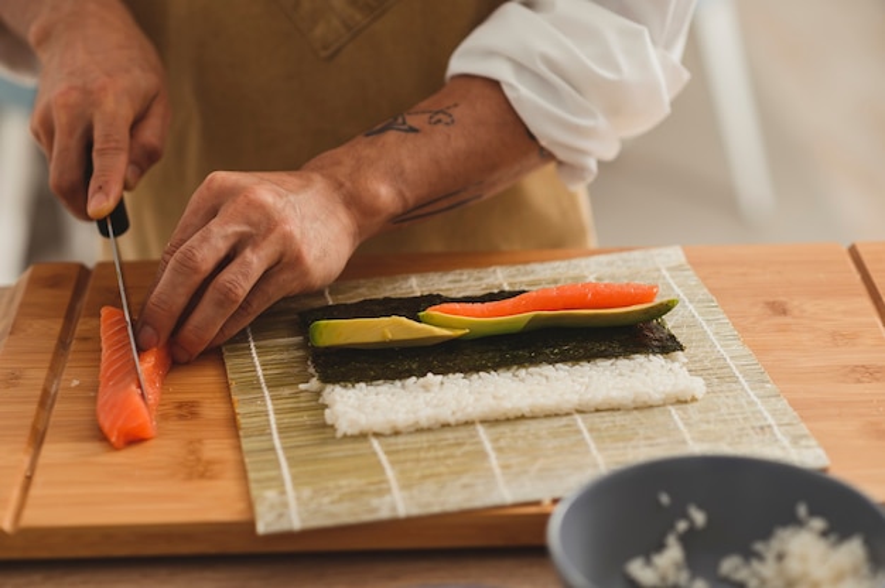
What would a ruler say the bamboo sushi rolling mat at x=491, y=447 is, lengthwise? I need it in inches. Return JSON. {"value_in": 9.5}
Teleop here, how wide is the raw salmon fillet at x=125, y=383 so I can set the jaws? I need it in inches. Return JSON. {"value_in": 1.2}
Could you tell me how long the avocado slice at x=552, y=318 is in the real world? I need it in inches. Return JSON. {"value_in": 5.0}
